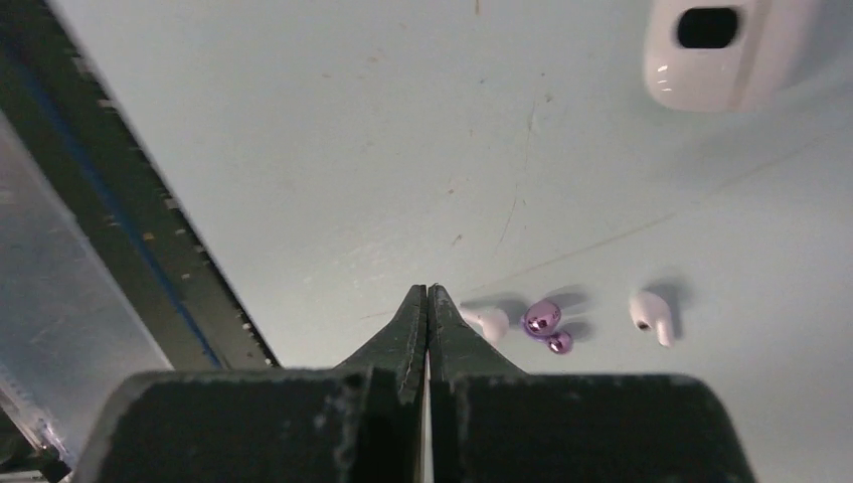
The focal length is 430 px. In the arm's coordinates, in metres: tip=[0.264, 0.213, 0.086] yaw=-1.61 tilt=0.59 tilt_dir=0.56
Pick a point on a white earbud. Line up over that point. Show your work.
White earbud: pixel (650, 307)
Where the gripper would land: (484, 218)
Offset right in the picture ≈ 0.081 m
Offset up in the picture ≈ -0.030 m
Picture right, in the arm's axes = (cos(yaw), sin(yaw)) = (cos(-1.61), sin(-1.61)) = (-0.039, -0.999)
Picture up, in the arm's axes = (-sin(yaw), cos(yaw)) = (0.999, -0.039)
Move = offset right × picture right + offset up × picture up = 0.081 × (-0.039, -0.999) + (-0.030) × (0.999, -0.039) = (-0.033, -0.080) m
Goal = tip + move = (0.264, 0.213) + (-0.033, -0.080) = (0.231, 0.133) m
Distance to move = √((-0.033)² + (-0.080)²) = 0.087 m
Lined up before the move (within 0.02 m)? 0.087 ≥ 0.02, so no
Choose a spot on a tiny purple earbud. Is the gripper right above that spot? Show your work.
Tiny purple earbud: pixel (540, 321)
Where the gripper would land: (484, 218)
Offset right in the picture ≈ 0.033 m
Offset up in the picture ≈ -0.053 m
Picture right, in the arm's axes = (cos(yaw), sin(yaw)) = (cos(-1.61), sin(-1.61)) = (-0.039, -0.999)
Picture up, in the arm's axes = (-sin(yaw), cos(yaw)) = (0.999, -0.039)
Move = offset right × picture right + offset up × picture up = 0.033 × (-0.039, -0.999) + (-0.053) × (0.999, -0.039) = (-0.054, -0.031) m
Goal = tip + move = (0.264, 0.213) + (-0.054, -0.031) = (0.210, 0.182) m
Distance to move = √((-0.054)² + (-0.031)²) = 0.062 m
Lined up (within 0.02 m)? 0.062 ≥ 0.02, so no
